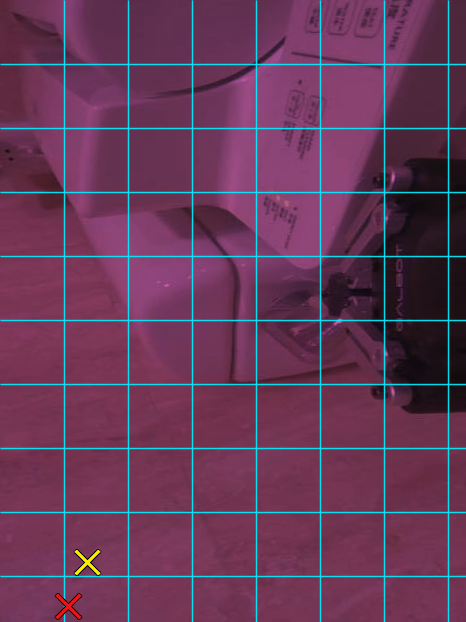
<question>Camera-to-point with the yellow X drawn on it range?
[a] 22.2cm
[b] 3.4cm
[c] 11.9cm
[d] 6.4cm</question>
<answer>[a] 22.2cm</answer>
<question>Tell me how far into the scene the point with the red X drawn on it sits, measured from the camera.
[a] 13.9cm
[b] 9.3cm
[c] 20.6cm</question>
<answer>[c] 20.6cm</answer>
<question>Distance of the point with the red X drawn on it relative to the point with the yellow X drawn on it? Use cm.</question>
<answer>2.2cm</answer>
